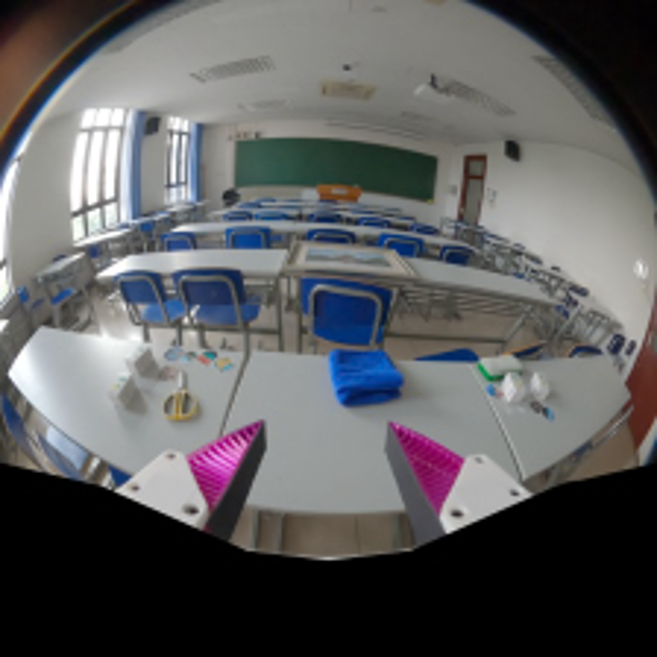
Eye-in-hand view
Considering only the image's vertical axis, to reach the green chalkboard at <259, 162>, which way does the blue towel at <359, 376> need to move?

up

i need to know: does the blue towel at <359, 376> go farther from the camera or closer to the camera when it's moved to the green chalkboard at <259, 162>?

farther

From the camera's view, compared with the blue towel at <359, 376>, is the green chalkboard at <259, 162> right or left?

left

